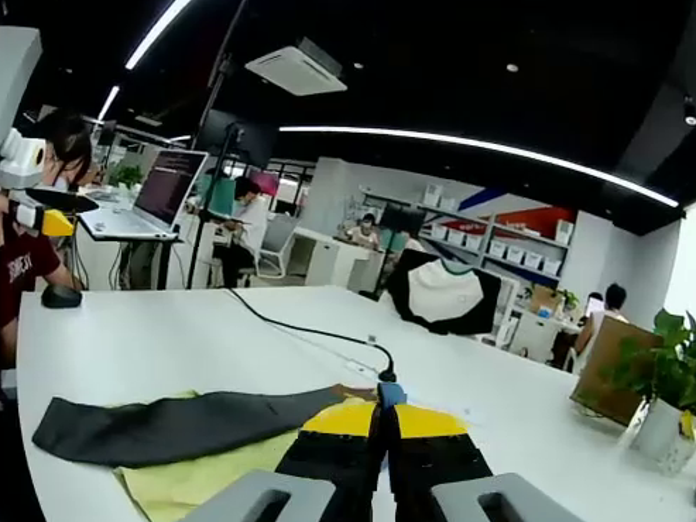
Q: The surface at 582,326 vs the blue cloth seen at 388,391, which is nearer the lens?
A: The blue cloth seen at 388,391, by the look of it.
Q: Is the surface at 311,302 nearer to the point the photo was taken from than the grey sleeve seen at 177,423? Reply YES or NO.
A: NO
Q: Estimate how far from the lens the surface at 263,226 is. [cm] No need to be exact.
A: It's 258 centimeters away.
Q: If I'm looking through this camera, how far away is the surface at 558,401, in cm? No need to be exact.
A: Roughly 56 centimeters.
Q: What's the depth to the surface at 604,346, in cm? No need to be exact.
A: Around 54 centimeters.
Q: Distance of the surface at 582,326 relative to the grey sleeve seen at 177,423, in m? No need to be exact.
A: 3.24 meters or so.
